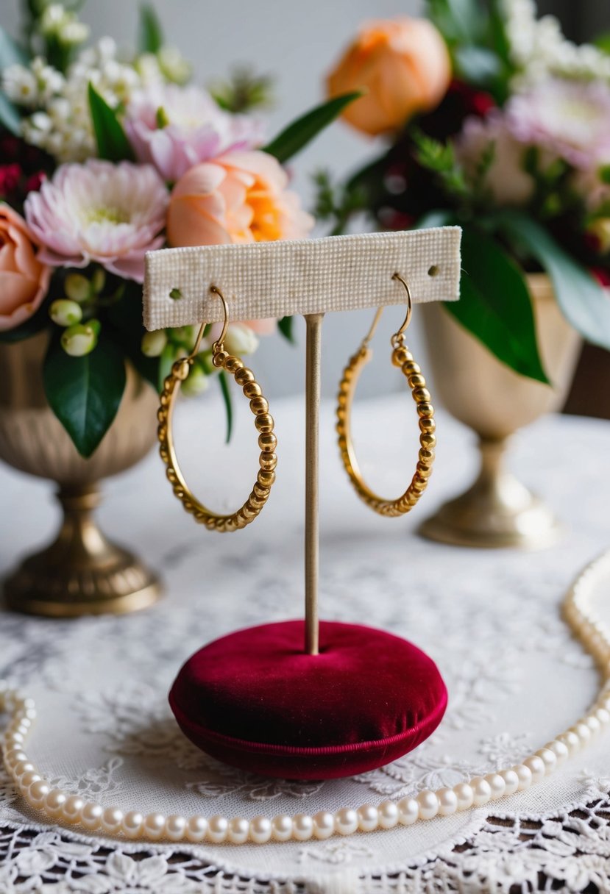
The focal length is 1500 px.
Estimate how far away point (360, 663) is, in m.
0.385
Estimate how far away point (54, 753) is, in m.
0.392
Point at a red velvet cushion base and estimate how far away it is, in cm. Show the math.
Pixel: (308, 701)
Edges: (169, 701), (445, 698)
Apparent span = √((445 − 169)² + (701 − 698)²) = 276 px
Physical span ≈ 6.8 cm
Distance = focal length × physical span / apparent span = 1500 × 6.8 / 276 = 37.0 cm
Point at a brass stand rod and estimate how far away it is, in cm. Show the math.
Pixel: (310, 480)
Edges: (310, 654), (313, 314)
Apparent span = √((313 − 310)² + (654 − 314)²) = 340 px
Physical span ≈ 8.7 cm
Distance = focal length × physical span / apparent span = 1500 × 8.7 / 340 = 38.4 cm
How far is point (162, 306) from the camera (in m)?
0.352
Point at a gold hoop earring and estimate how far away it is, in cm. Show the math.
Pixel: (422, 415)
Edges: (390, 515), (392, 277)
Apparent span = √((392 − 390)² + (515 − 277)²) = 238 px
Physical span ≈ 6.2 cm
Distance = focal length × physical span / apparent span = 1500 × 6.2 / 238 = 39.1 cm
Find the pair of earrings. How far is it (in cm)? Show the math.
Pixel: (270, 437)
Edges: (160, 442), (431, 410)
Apparent span = √((431 − 160)² + (442 − 410)²) = 273 px
Physical span ≈ 7.0 cm
Distance = focal length × physical span / apparent span = 1500 × 7.0 / 273 = 38.5 cm
